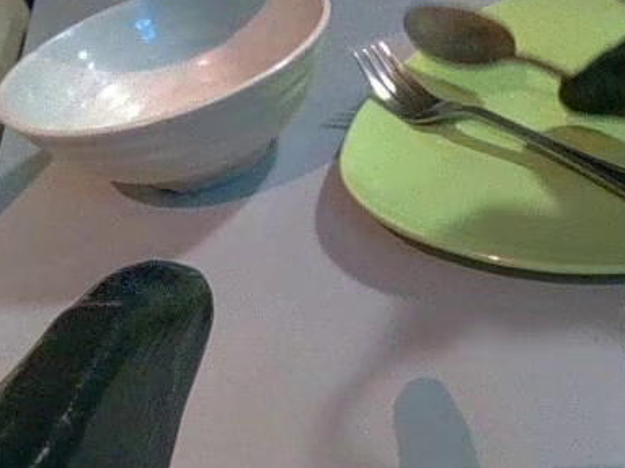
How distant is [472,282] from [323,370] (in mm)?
58

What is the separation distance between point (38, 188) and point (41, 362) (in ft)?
0.983

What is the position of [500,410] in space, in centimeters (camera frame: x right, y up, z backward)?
(5.3, -5.0, -18.3)

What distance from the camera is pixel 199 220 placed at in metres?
0.288

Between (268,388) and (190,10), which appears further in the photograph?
(190,10)

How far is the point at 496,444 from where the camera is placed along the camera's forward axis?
17.5 centimetres

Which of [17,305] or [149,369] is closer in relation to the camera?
[149,369]

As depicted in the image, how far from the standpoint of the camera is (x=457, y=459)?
17.4 cm

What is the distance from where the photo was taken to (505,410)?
0.598 feet

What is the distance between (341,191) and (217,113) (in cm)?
6.0

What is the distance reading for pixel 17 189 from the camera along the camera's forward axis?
1.148ft

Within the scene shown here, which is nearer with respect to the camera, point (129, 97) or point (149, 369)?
point (149, 369)

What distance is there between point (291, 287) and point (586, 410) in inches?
4.27

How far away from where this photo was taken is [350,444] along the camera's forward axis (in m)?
0.186

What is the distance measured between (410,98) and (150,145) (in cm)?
12.1

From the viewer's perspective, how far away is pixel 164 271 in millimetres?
92

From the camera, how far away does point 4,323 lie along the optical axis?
0.271 m

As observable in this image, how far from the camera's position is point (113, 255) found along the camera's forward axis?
28.7 centimetres

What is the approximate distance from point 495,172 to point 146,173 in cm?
14.4

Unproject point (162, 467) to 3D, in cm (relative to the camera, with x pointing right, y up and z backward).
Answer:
(-1.9, -3.0, -8.6)

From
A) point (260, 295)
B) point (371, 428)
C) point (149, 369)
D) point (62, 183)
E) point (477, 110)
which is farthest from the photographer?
point (62, 183)

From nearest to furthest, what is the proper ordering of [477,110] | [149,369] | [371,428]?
[149,369], [371,428], [477,110]

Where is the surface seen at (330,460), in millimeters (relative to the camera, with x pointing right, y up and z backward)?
(5, -63, -184)
